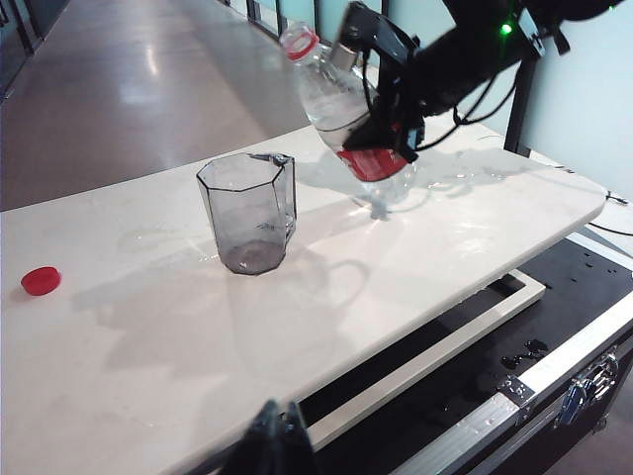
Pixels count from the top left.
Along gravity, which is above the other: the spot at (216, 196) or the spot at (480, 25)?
spot at (480, 25)

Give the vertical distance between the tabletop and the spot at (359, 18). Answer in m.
0.217

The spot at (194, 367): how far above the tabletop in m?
0.000

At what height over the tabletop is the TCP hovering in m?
0.202

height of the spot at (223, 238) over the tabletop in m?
0.042

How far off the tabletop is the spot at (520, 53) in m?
0.192

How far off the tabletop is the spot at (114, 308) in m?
0.000

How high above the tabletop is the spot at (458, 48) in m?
0.195

